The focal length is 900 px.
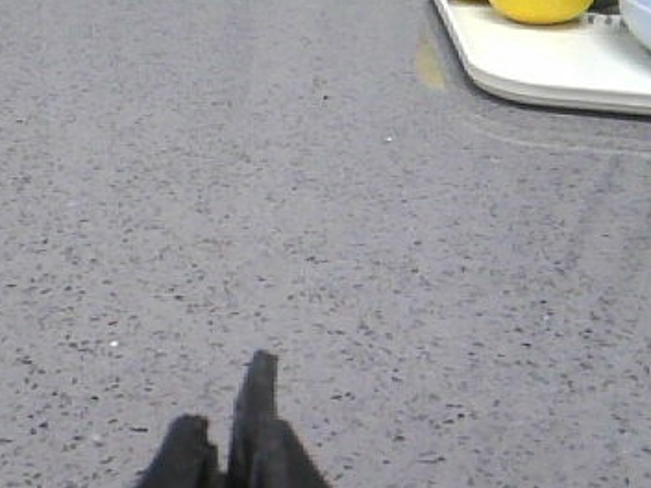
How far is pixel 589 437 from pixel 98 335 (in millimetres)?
130

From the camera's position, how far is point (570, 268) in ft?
1.027

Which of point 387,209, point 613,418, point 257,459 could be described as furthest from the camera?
point 387,209

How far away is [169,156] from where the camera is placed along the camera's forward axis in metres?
0.360

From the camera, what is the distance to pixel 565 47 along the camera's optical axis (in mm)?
565

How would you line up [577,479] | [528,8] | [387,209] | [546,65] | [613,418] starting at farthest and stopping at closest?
[528,8]
[546,65]
[387,209]
[613,418]
[577,479]

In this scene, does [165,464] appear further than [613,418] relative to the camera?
No

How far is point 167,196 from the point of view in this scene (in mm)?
328

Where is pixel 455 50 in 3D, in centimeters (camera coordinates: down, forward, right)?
(-11.1, 54.0, 7.4)

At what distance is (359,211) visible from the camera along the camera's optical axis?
335mm

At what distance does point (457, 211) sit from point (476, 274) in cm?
4.7

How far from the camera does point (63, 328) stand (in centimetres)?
24.6

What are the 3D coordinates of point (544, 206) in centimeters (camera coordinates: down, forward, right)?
(-1.4, 35.6, 8.3)

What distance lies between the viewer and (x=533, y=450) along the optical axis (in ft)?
0.741

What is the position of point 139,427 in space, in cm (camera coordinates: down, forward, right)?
(4.4, 21.4, -4.5)

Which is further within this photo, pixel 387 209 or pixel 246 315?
pixel 387 209

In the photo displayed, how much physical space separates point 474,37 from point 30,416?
0.421 metres

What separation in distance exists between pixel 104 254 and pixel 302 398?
0.299 ft

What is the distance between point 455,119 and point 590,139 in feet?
0.199

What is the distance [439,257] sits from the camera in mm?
310

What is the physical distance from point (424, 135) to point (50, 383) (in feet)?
0.764

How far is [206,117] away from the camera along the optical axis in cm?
40.3

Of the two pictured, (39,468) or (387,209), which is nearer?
(39,468)
